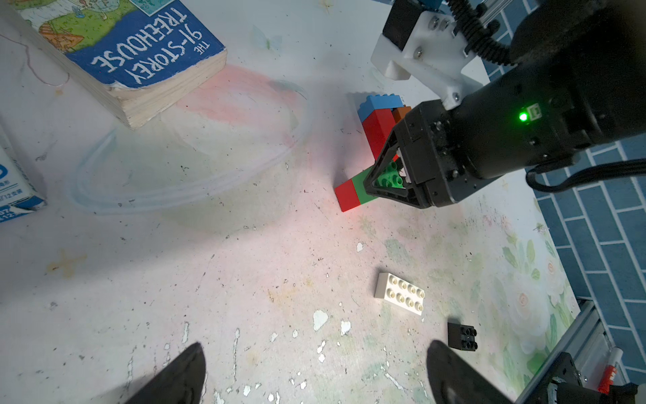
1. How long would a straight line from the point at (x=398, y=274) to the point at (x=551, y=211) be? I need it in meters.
0.565 meters
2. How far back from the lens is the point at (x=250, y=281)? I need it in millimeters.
235 millimeters
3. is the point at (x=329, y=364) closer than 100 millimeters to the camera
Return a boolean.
false
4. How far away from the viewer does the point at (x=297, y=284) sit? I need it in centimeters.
25.4 centimeters
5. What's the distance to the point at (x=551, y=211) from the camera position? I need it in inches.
22.9 inches
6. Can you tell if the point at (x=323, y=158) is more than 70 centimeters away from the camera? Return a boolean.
false
